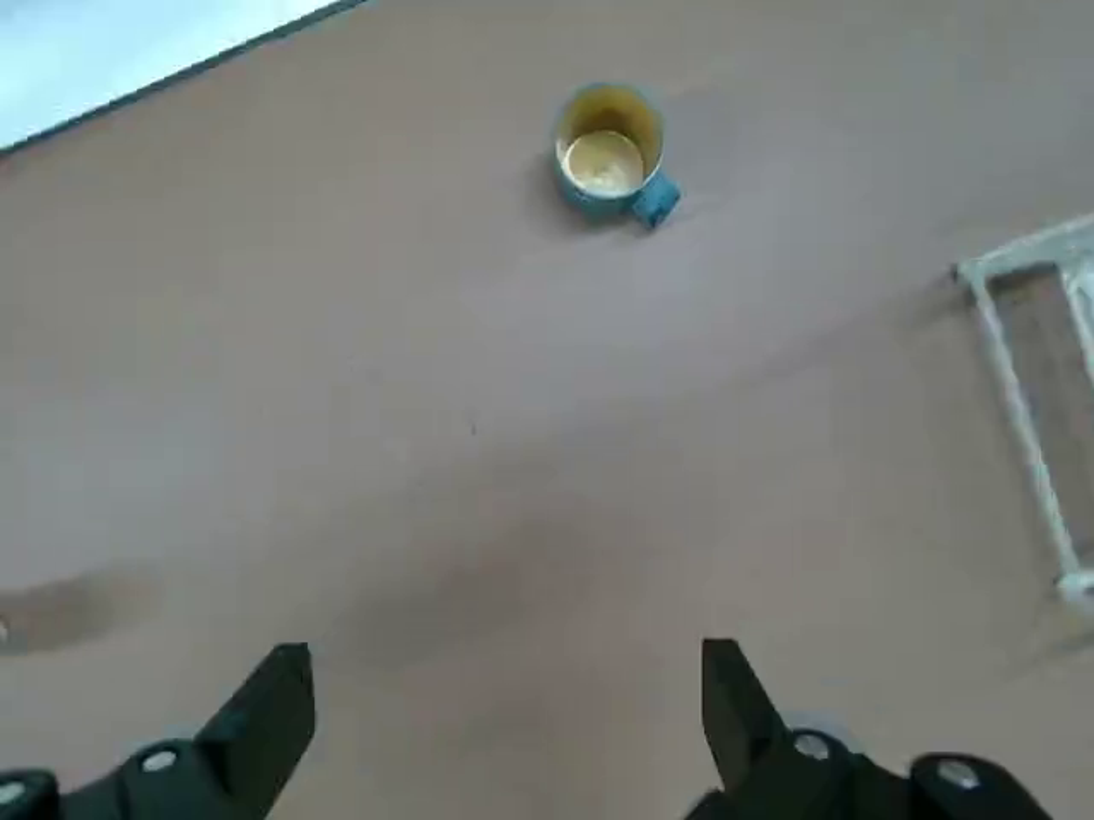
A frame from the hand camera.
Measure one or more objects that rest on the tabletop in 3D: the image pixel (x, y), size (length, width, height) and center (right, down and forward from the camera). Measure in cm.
- blue mug: [609, 142]; [9.7, 8.5, 9.2]; [5.1, -19.4, 52.1] cm

